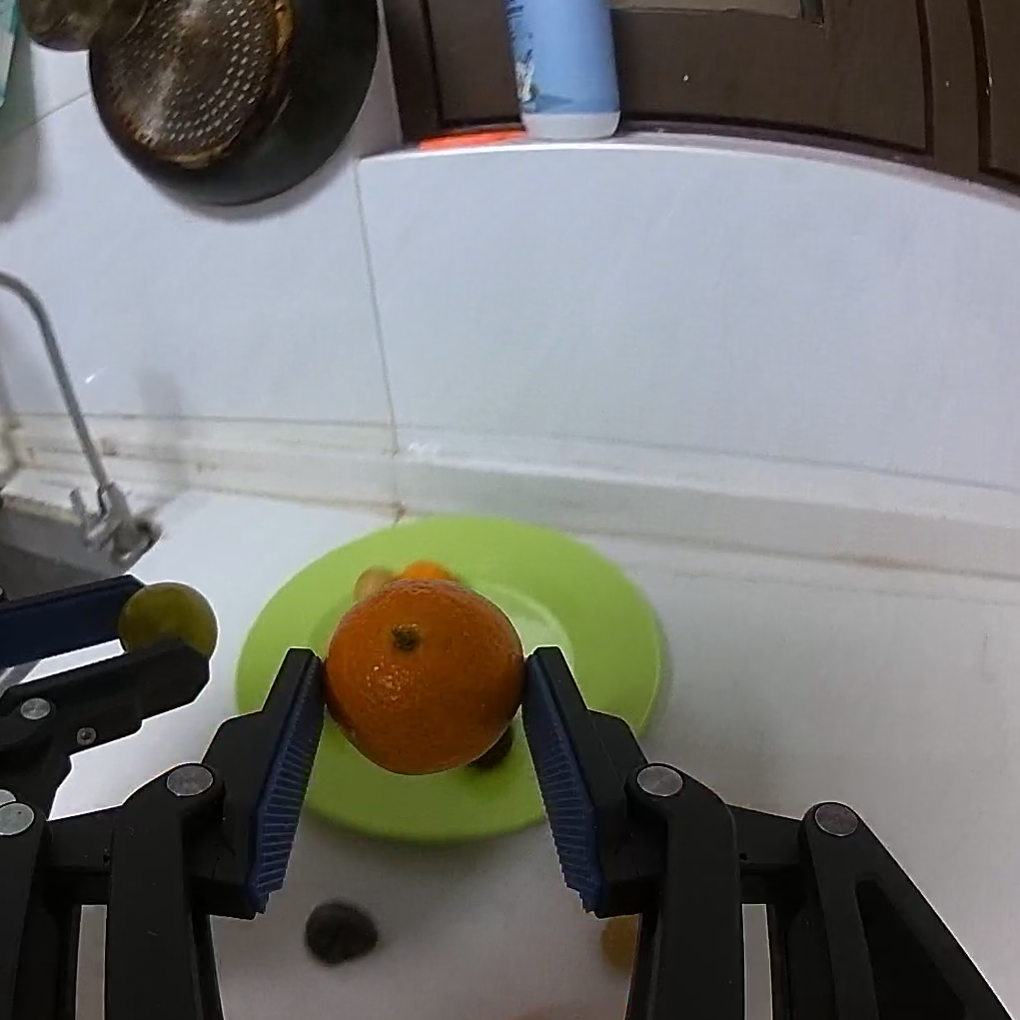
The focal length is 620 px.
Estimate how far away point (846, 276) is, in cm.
26.5
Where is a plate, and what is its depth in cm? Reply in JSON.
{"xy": [560, 593], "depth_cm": 34.0}
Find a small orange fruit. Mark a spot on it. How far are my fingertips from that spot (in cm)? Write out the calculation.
Where the fingertips would meet: pixel (426, 666), depth: about 12.9 cm
Small orange fruit: pixel (422, 660), depth: about 10.5 cm
Forward = object depth - fingertip depth = 10.5 - 12.9 = -2.4 cm
Right of the fingertips: about -0.1 cm
Down from the fingertips: about -0.8 cm
Total distance = sqrt(forward^2 + right^2 + down^2) = sqrt((-2.4)^2 + (-0.1)^2 + (-0.8)^2) = 2.5 cm
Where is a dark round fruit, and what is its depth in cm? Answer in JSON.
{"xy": [339, 931], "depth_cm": 18.4}
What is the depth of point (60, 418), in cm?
57.0
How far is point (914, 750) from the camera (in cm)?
21.6
